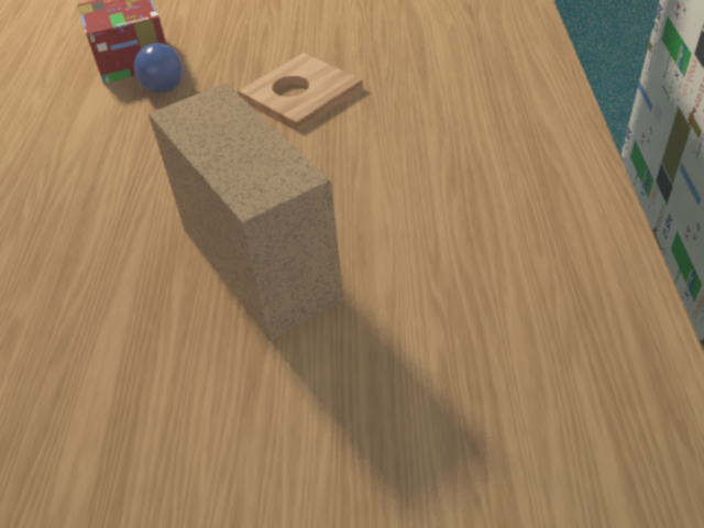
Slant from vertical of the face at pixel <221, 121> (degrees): 90°
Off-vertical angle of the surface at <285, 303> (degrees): 0°
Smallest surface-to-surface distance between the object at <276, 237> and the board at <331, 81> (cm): 8.9 centimetres
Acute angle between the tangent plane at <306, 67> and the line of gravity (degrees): 90°
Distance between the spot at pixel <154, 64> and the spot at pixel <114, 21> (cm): 6.8 centimetres
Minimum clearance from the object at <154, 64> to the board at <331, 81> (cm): 5.4 centimetres
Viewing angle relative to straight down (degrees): 44°
